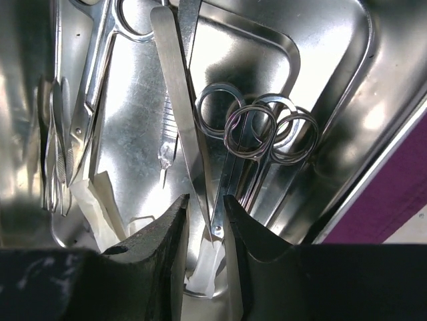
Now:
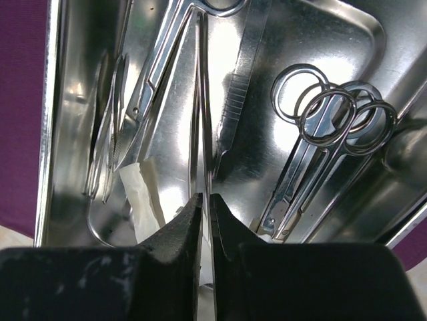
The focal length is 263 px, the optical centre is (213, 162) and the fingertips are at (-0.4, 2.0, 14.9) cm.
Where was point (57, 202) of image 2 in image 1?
[9, 215]
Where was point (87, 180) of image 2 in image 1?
[44, 195]
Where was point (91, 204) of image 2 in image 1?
[53, 218]
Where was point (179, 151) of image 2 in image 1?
[126, 167]
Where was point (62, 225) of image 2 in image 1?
[22, 237]
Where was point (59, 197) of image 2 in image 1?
[9, 211]
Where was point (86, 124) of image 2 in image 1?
[31, 145]
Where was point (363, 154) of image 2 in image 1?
[293, 161]
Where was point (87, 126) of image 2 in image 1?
[32, 147]
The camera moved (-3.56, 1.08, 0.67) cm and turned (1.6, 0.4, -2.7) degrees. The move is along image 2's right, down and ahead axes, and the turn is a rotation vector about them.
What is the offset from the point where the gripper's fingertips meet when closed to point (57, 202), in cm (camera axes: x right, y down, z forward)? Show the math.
Match in image 1: (9, 215)
Lens distortion: small
With the camera's turn undone = (9, 215) rotated by (-1.6, -0.4, 2.7) degrees = (2, 213)
Shift in x = 2 - 57 = -55 px
Pixels from centre = 2 - 213 = -211 px
Depth = (focal length * move right - pixels from centre * move ahead) / shift = (263 * (-3.56) - (-211) * 0.67) / (-55) = (-936.28 - (-141.37)) / (-55) = -794.91 / (-55) = 14.5 cm
Right of the camera = (x - centre x) * depth / focal length = (57 - 213) * 14.5 / 263 = -8.6 cm
Down from the camera = (y - centre y) * depth / focal length = (202 - 162) * 14.5 / 263 = 2.2 cm
Offset = (right, down, depth) - fingertips = (-8.6, 2.2, 14.5) - (-0.4, 2.0, 14.9) = (-8.2, 0.2, -0.4) cm
Is that point where the fingertips would close? no
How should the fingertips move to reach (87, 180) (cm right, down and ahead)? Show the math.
Match in image 1: (44, 195)
Lens distortion: small
With the camera's turn undone = (44, 195) rotated by (-1.6, -0.4, 2.7) degrees = (39, 195)
Shift in x = 39 - 87 = -48 px
Pixels from centre = 39 - 213 = -174 px
Depth = (focal length * move right - pixels from centre * move ahead) / shift = (263 * (-3.56) - (-174) * 0.67) / (-48) = (-936.28 - (-116.58)) / (-48) = -819.7 / (-48) = 17.1 cm
Right of the camera = (x - centre x) * depth / focal length = (87 - 213) * 17.1 / 263 = -8.2 cm
Down from the camera = (y - centre y) * depth / focal length = (180 - 162) * 17.1 / 263 = 1.2 cm
Offset = (right, down, depth) - fingertips = (-8.2, 1.2, 17.1) - (-0.4, 2.0, 14.9) = (-7.8, -0.8, 2.2) cm
Is that point where the fingertips would close? no
